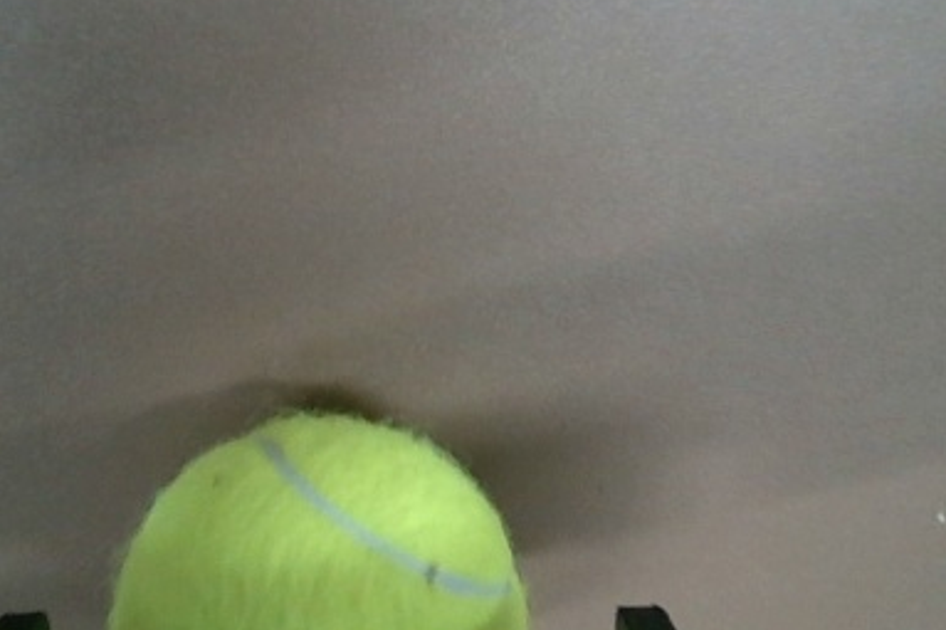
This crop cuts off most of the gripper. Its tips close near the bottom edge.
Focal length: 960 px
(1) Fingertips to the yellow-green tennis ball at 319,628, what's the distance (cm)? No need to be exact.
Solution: 3 cm
